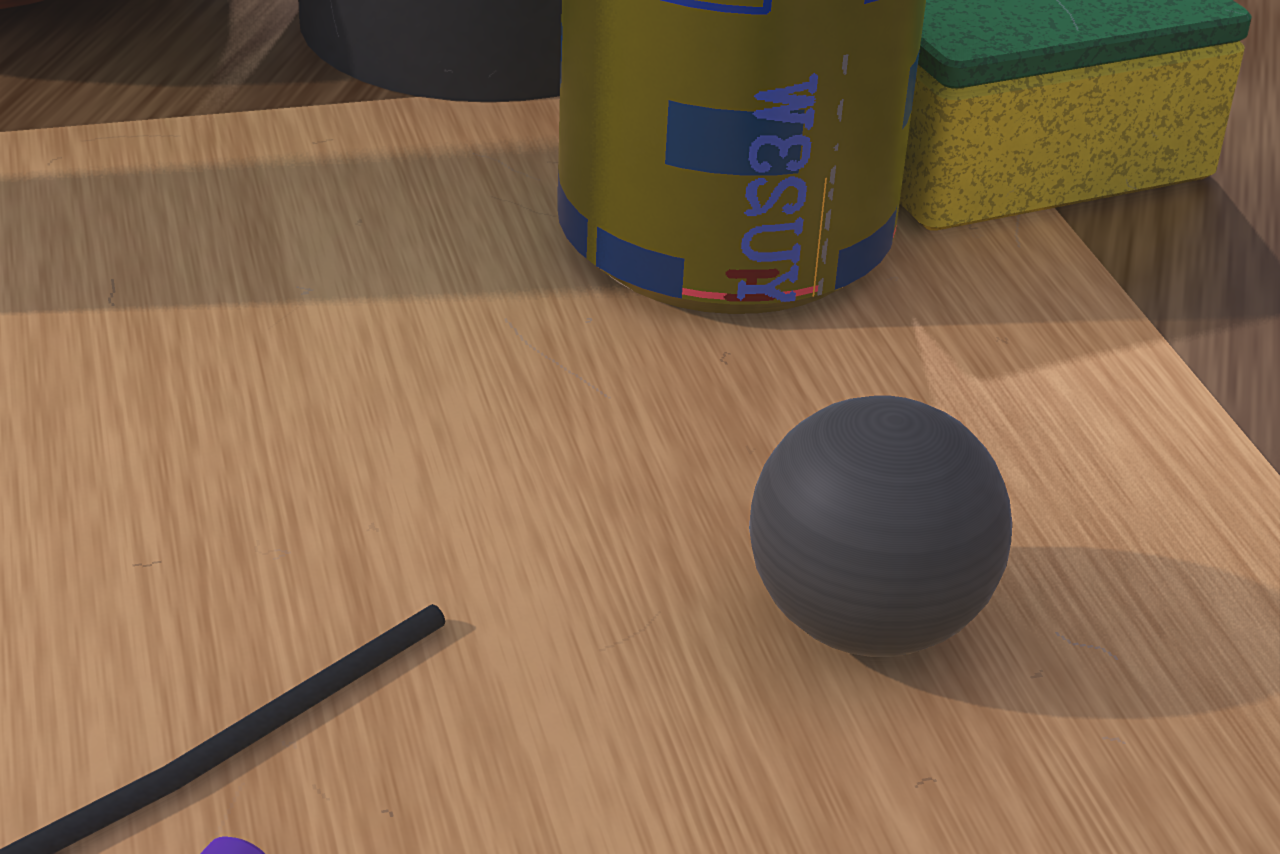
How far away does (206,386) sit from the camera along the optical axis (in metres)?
0.379

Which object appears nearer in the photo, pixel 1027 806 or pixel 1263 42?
pixel 1027 806

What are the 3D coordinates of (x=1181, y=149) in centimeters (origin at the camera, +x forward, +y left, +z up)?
(44.8, -11.5, 5.9)

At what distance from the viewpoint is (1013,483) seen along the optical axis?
1.201 feet

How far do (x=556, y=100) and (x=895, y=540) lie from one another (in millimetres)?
202

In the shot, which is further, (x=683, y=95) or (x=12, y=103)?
(x=12, y=103)

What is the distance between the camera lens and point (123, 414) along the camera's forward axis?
37.1 centimetres

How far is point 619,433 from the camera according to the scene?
37.3cm

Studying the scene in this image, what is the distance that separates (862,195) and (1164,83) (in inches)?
3.25

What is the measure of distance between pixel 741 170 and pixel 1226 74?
0.404 ft

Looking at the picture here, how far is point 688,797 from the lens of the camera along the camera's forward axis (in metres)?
0.302

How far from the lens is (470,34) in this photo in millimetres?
463

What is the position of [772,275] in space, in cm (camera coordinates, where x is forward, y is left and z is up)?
(39.5, -2.5, 2.8)

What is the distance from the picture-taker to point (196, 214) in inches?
16.84

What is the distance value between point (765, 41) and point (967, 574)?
0.109 meters

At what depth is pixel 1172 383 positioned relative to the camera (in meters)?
0.393

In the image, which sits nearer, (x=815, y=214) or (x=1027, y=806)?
(x=1027, y=806)
